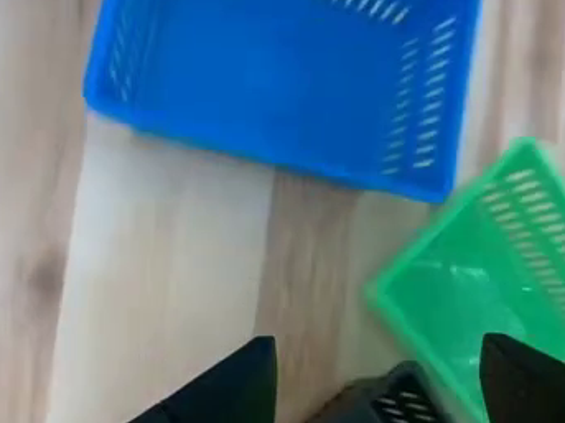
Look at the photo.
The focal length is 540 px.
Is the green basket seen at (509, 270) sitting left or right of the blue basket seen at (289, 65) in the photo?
right
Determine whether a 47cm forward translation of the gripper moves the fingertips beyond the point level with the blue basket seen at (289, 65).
Yep.
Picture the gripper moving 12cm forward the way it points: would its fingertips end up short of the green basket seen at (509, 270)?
Yep.
